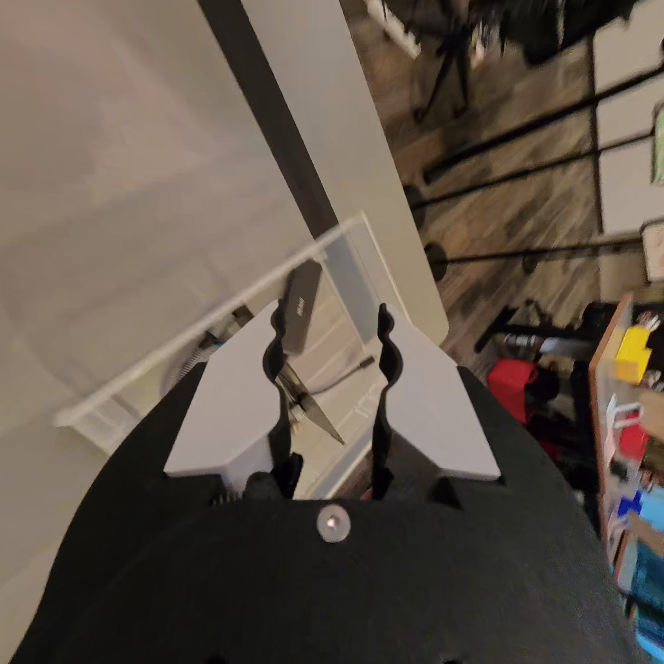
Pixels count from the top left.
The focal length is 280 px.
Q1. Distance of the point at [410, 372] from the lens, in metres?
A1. The camera is 0.090 metres from the point at [410, 372].

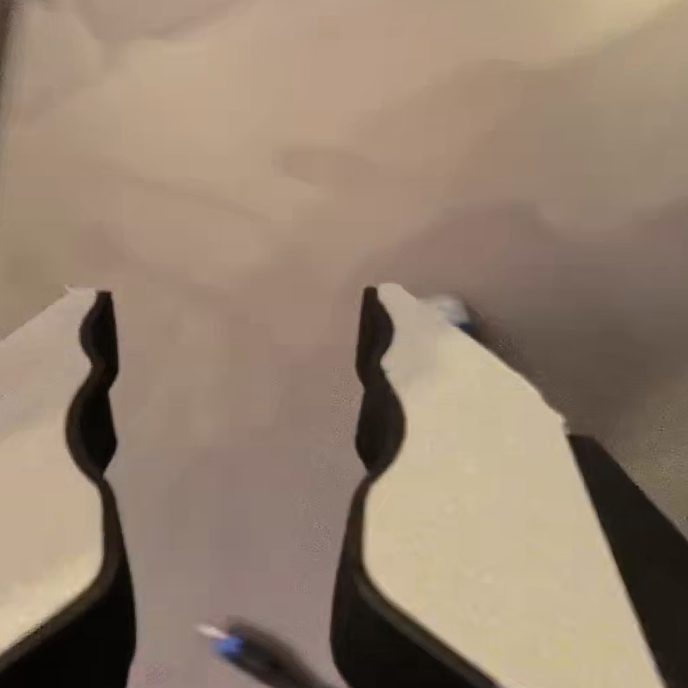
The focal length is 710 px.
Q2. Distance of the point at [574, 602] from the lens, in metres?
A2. The camera is 0.074 metres from the point at [574, 602].

